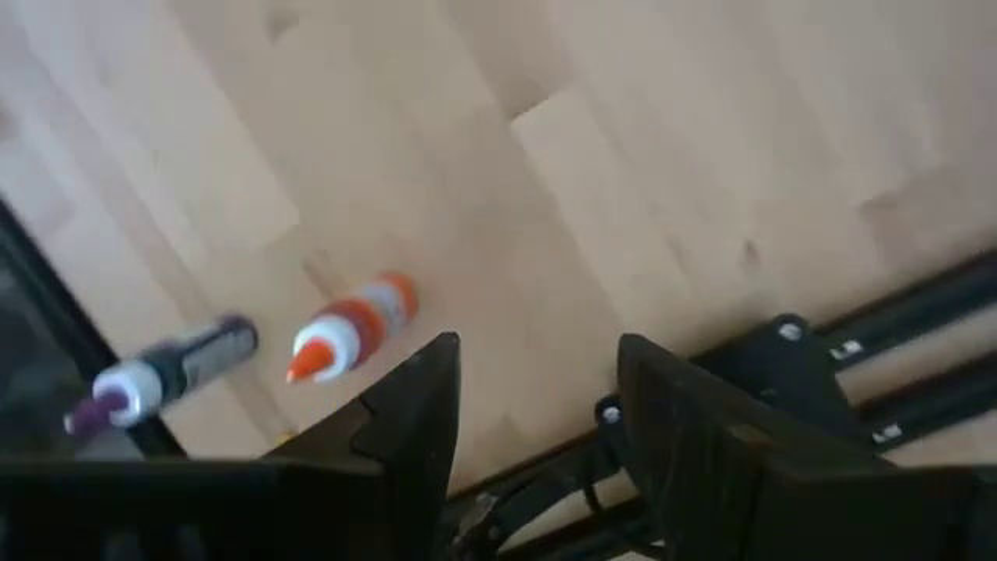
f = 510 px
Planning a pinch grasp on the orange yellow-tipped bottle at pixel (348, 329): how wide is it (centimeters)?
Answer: ~3 centimeters.
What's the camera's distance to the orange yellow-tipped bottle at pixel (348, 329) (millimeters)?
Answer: ~233 millimeters.
